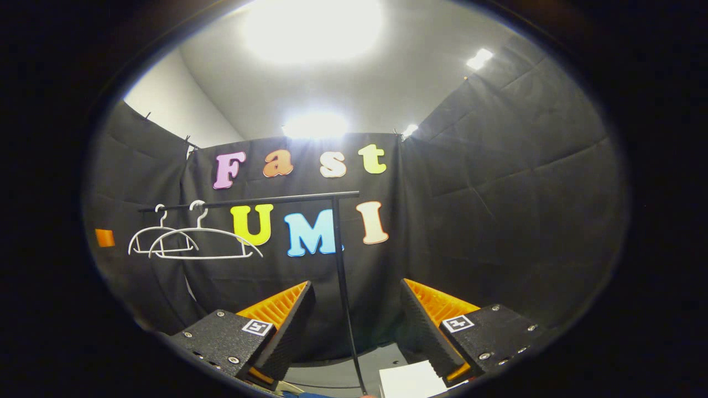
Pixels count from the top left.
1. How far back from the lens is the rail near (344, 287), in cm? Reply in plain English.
From the lens, the rail near (344, 287) is about 39.1 cm away.
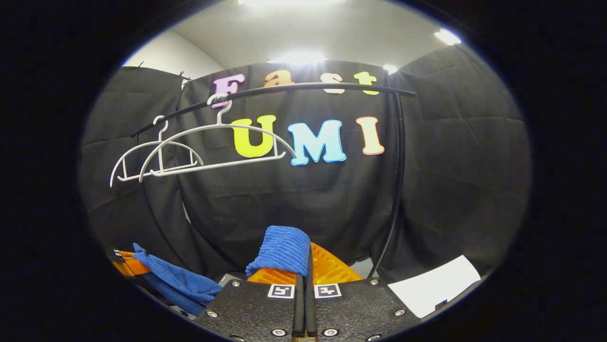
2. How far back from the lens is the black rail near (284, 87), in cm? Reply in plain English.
From the lens, the black rail near (284, 87) is about 27.6 cm away.
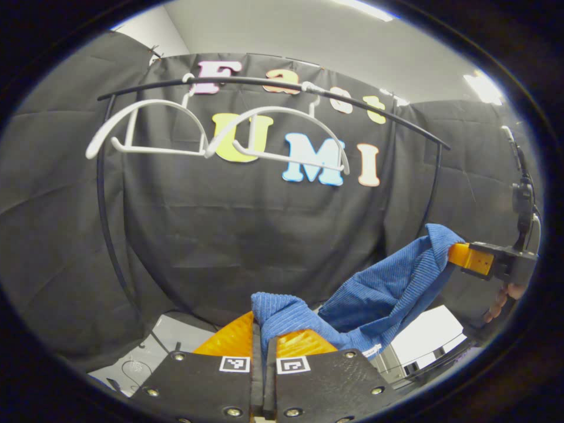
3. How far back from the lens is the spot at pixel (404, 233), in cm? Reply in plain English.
From the lens, the spot at pixel (404, 233) is about 99.3 cm away.
